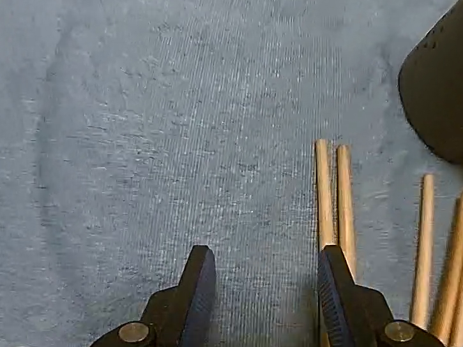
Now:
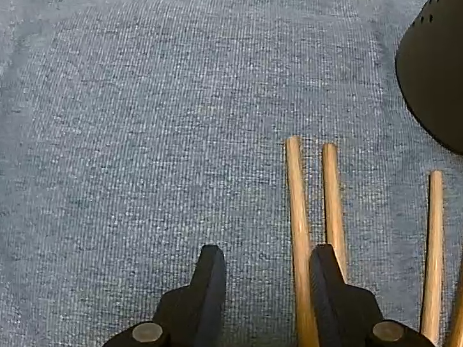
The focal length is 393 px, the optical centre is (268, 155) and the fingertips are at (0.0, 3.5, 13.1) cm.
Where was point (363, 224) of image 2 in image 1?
[368, 214]
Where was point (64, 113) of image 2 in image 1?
[110, 101]
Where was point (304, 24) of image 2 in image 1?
[323, 40]
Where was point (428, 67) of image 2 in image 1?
[427, 86]
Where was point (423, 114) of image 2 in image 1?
[420, 125]
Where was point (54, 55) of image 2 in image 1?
[101, 48]
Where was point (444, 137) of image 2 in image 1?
[437, 146]
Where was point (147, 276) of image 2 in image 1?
[187, 249]
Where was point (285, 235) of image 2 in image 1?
[303, 220]
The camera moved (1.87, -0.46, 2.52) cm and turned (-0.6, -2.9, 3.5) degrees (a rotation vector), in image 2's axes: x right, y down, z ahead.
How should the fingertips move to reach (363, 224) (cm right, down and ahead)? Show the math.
In image 1: (368, 214)
Lens distortion: small
Without the rotation = (368, 214) rotated by (0.6, 2.9, -3.5) degrees = (393, 204)
Shift in x = 393 - 363 = 30 px
Pixels from centre = 393 - 268 = 125 px
Depth = (focal length × move right - pixels from centre × move ahead) / shift = (393 × 1.87 - 125 × 2.52) / 30 = (734.91 - 315) / 30 = 419.91 / 30 = 14.0 cm
Right of the camera = (x - centre x) × depth / focal length = (363 - 268) × 14.0 / 393 = 3.4 cm
Down from the camera = (y - centre y) × depth / focal length = (224 - 155) × 14.0 / 393 = 2.5 cm
From the fingertips = (right, down, depth) - fingertips = (3.4, 2.5, 14.0) - (0.0, 3.5, 13.1) = (3.4, -1.0, 0.9) cm
Between the fingers? maybe
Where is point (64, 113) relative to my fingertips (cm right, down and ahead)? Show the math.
In image 1: (110, 101)
Lens distortion: too large to triangulate
Depth by eye ≈ 14.1 cm
Right of the camera ≈ -8.1 cm
Down from the camera ≈ -1.7 cm
From the fingertips = (right, down, depth) - fingertips = (-8.1, -1.7, 14.1) - (0.0, 3.5, 13.1) = (-8.1, -5.2, 1.0) cm
Between the fingers? no
